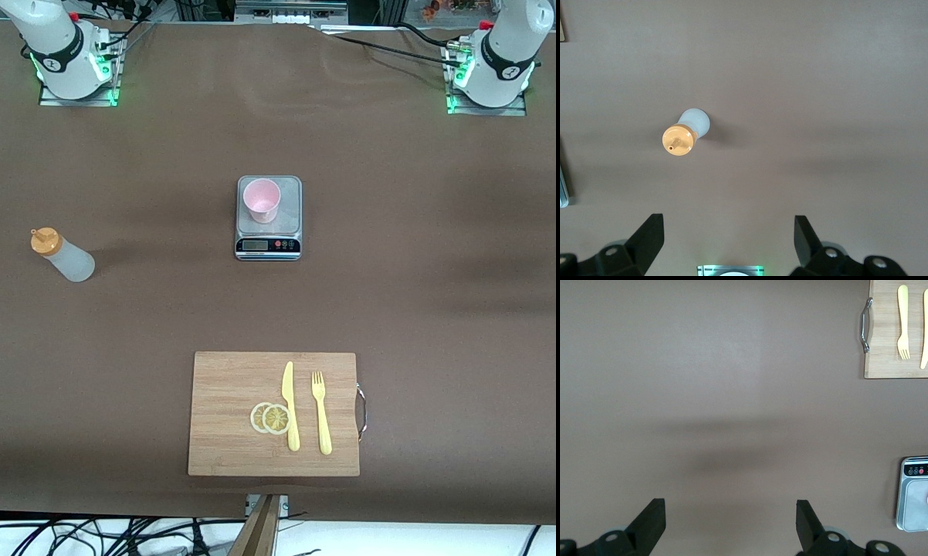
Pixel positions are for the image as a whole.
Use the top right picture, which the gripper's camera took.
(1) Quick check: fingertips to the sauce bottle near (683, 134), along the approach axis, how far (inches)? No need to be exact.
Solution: 9 in.
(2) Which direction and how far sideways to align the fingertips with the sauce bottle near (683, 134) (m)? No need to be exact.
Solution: Left: 0.09 m.
